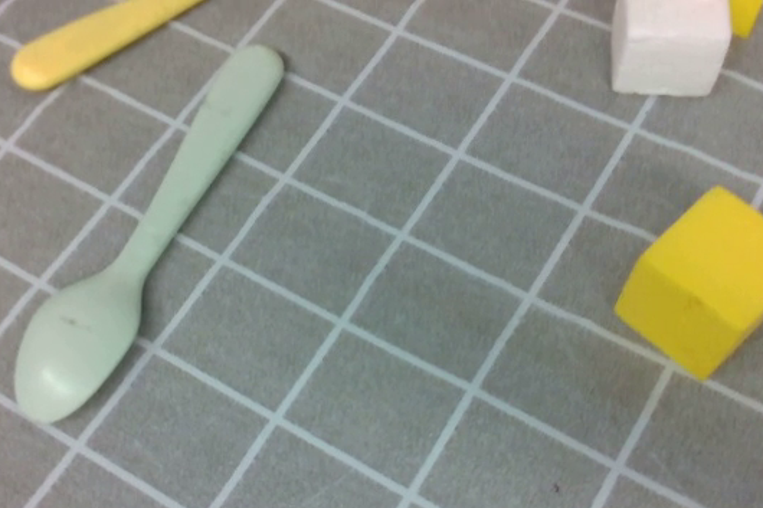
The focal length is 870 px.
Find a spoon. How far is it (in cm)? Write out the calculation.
Location: (144, 242)
Endpoints: (21, 412), (282, 65)
Size in the image = √((282 - 21)² + (412 - 65)²) = 434 px
Actual size ≈ 15.5 cm
Depth = focal length · actual size / size in the image = 870 · 15.5 / 434 = 31.1 cm
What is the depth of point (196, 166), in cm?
30.7
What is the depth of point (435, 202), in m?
0.305
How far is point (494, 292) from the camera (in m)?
0.289
